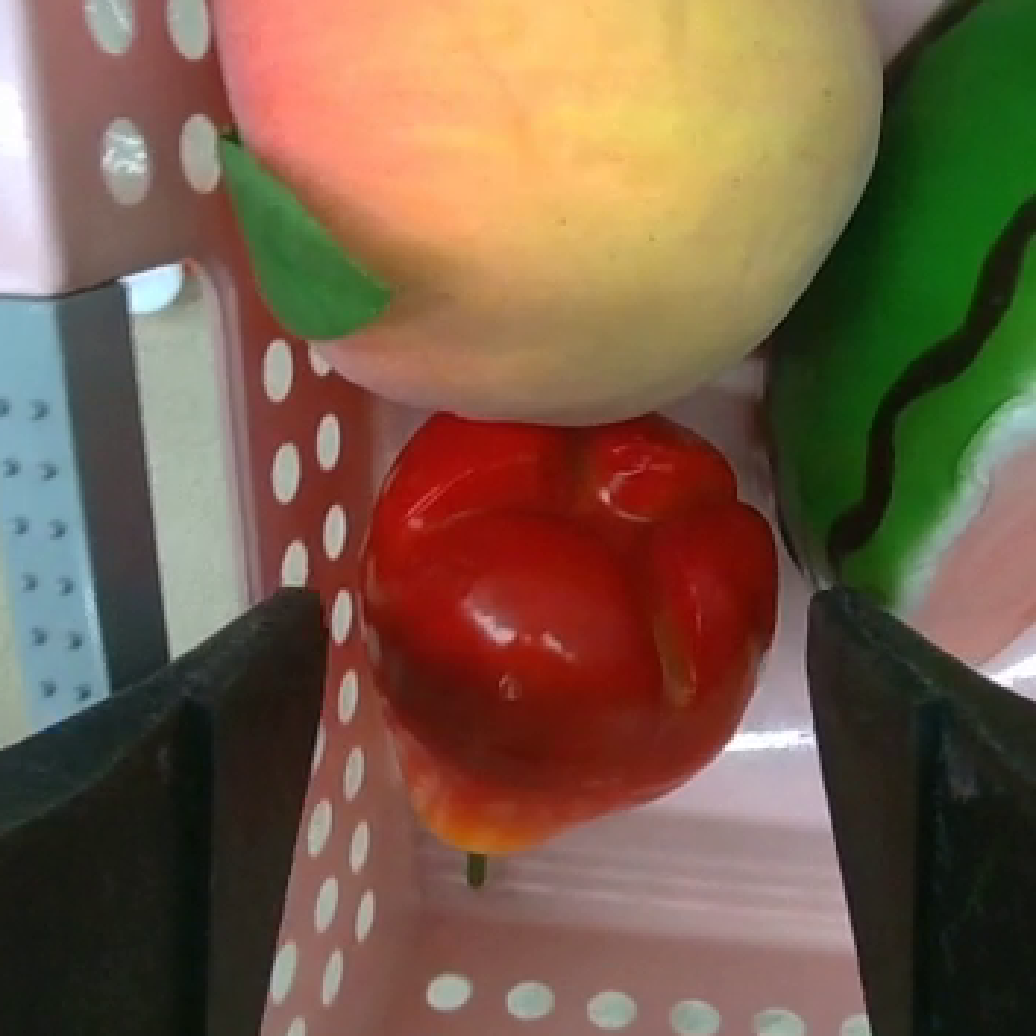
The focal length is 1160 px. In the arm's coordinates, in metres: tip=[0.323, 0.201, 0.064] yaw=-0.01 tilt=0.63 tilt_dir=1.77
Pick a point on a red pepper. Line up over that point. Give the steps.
Red pepper: at (570, 611)
Where the gripper would land: (565, 613)
Gap right in the image ≈ 0.002 m
Gap up in the image ≈ 0.003 m
Image right, in the arm's axes = (cos(yaw), sin(yaw)) = (cos(-0.01), sin(-0.01)) = (1.000, -0.010)
Image up, in the arm's axes = (-sin(yaw), cos(yaw)) = (0.010, 1.000)
Move = gap right × image right + gap up × image up = 0.002 × (1.000, -0.010) + 0.003 × (0.010, 1.000) = (0.002, 0.003) m
New position = tip + move = (0.323, 0.201) + (0.002, 0.003) = (0.325, 0.204) m
Distance to move = √(0.002² + 0.003²) = 0.004 m
Lined up already (within 0.02 m)? 0.004 < 0.02, so yes
